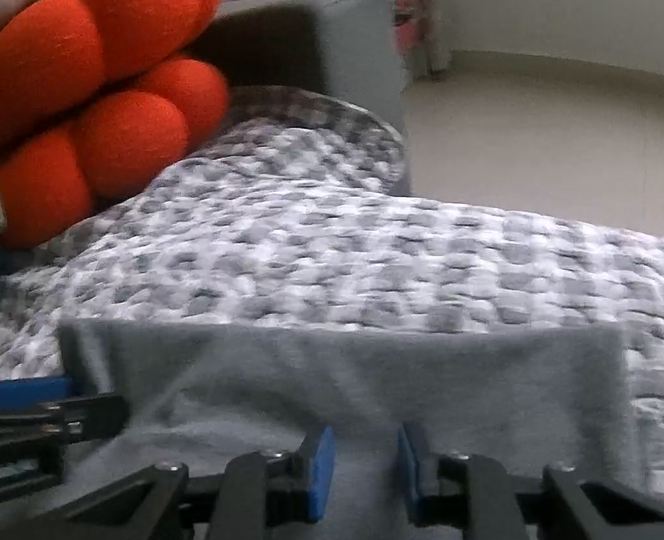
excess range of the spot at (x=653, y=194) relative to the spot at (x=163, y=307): 74.3 centimetres
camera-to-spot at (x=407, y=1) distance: 171.6 centimetres
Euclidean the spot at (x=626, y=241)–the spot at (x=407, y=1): 180.3 centimetres
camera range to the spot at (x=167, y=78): 48.7 centimetres
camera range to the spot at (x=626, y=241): 27.2 centimetres
